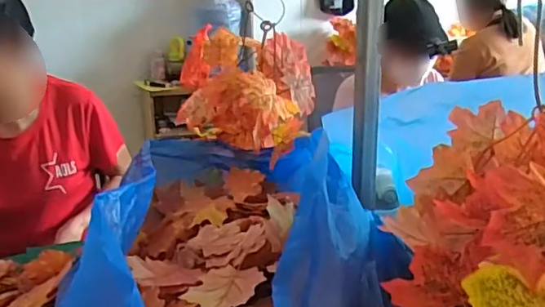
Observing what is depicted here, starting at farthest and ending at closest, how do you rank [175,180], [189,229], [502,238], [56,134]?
[56,134]
[175,180]
[189,229]
[502,238]

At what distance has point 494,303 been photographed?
0.283m

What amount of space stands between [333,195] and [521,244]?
272mm

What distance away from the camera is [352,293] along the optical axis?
50.6 centimetres

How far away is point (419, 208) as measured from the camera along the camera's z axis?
1.839ft

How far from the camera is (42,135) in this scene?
1259 millimetres

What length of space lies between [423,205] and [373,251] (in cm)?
8.2

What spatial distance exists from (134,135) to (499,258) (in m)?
2.663

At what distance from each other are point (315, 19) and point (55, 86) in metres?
1.794

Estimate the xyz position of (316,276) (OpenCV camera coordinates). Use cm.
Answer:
(4.0, 11.3, 50.4)

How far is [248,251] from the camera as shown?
639 millimetres

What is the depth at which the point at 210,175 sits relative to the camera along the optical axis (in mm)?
1034

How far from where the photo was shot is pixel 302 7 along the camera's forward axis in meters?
2.849

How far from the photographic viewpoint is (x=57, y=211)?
1291 mm

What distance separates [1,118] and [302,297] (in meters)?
0.973

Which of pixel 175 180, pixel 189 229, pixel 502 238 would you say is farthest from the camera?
pixel 175 180

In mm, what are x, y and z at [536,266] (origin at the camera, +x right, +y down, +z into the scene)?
(181, 78, 377)

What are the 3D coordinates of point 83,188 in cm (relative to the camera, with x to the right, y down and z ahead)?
(-46.7, 8.6, 136.0)

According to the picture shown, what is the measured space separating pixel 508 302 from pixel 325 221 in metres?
0.277

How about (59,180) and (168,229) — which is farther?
(59,180)

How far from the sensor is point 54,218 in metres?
1.286

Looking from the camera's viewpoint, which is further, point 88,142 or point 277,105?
point 88,142

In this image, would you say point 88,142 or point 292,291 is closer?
point 292,291
